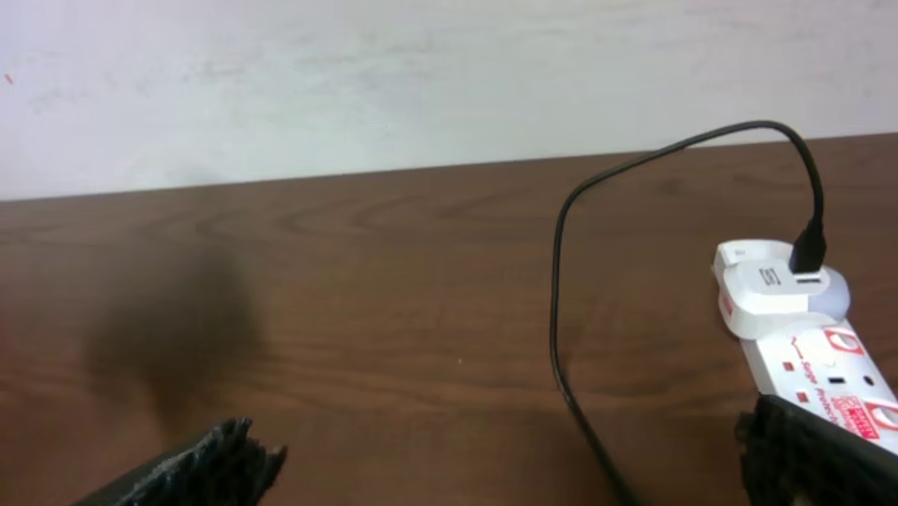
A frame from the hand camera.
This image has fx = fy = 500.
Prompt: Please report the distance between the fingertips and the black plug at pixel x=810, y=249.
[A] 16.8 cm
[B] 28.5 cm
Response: B

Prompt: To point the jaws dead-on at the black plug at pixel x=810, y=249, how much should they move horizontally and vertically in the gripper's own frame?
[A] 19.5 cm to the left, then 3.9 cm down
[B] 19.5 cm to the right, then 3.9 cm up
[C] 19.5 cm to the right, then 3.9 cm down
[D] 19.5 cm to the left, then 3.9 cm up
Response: C

